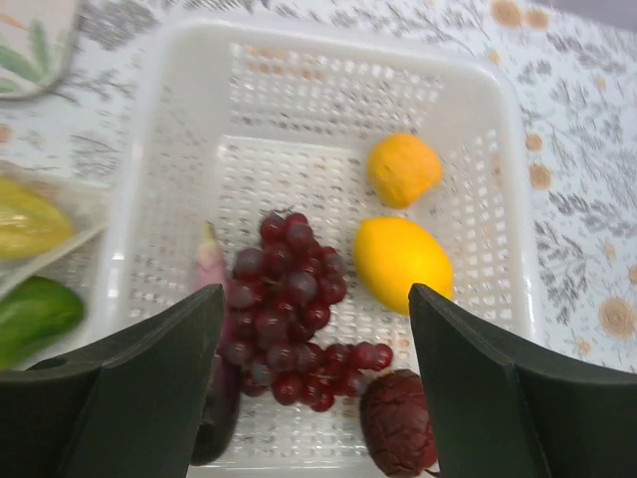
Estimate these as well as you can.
- In which direction, left or right, would the purple eggplant travel across the frame if it were taken away from the middle?
= left
- Scanning the image right to left, which of the yellow lemon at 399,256 or the purple eggplant would the arm reach last?
= the purple eggplant
- Would light from a torch held at the red fruit at 289,383 have to travel right or left across the picture to reach the yellow lemon?
= right
